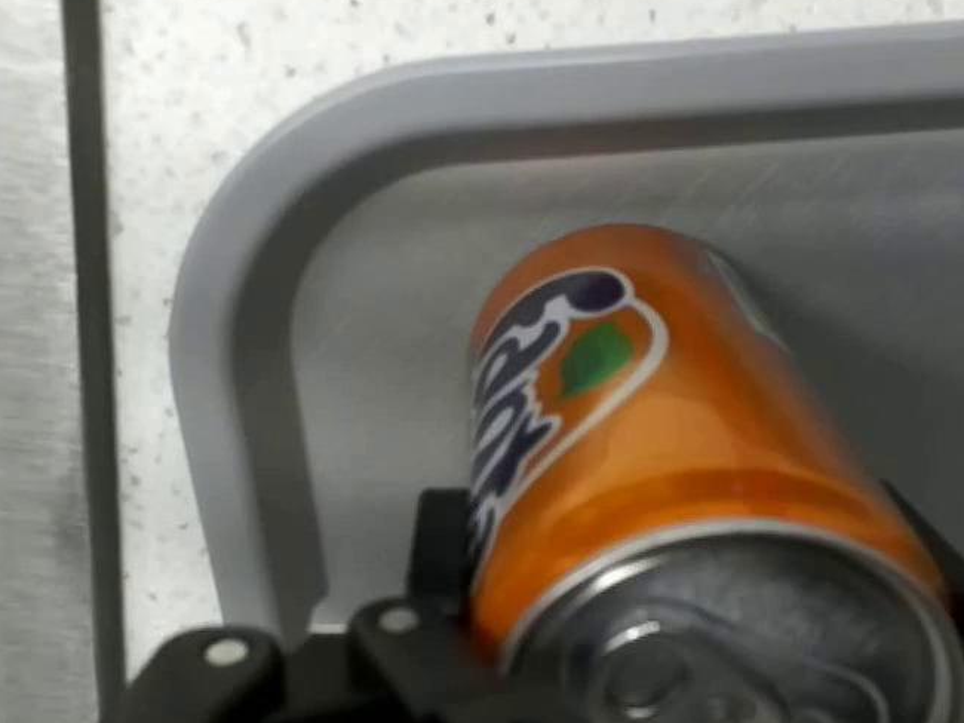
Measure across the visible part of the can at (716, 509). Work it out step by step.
Real size ~ 5.5 cm
Endpoints: (469, 509), (896, 509)
Size in the image = 896 - 469 = 427 px
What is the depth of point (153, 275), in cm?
21.0
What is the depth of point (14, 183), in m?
0.198
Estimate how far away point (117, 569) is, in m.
0.242
